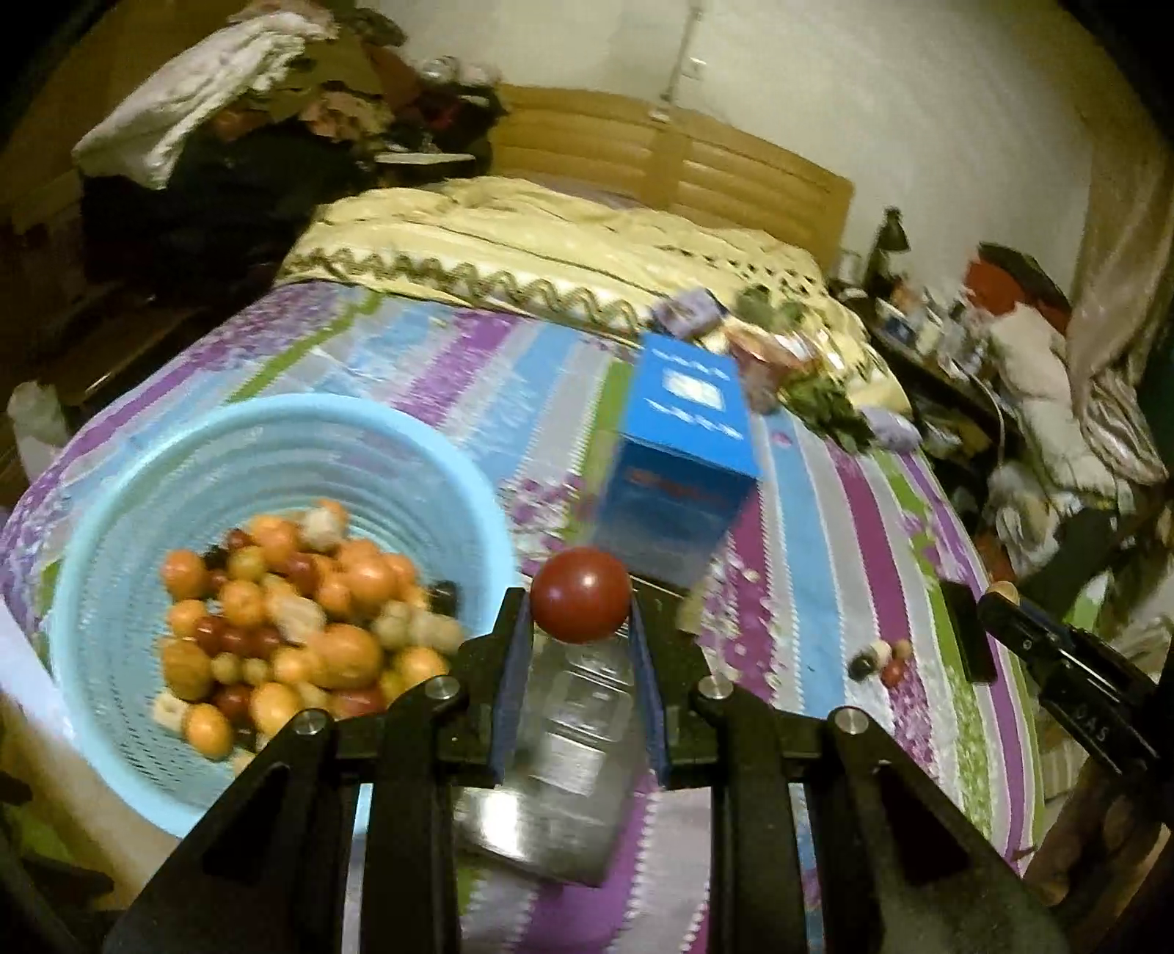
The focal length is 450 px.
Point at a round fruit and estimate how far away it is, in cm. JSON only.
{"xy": [580, 594], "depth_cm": 10.8}
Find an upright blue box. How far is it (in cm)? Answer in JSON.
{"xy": [682, 470], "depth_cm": 23.8}
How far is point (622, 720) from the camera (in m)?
0.21
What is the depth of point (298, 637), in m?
0.25
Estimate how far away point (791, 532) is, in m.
0.50
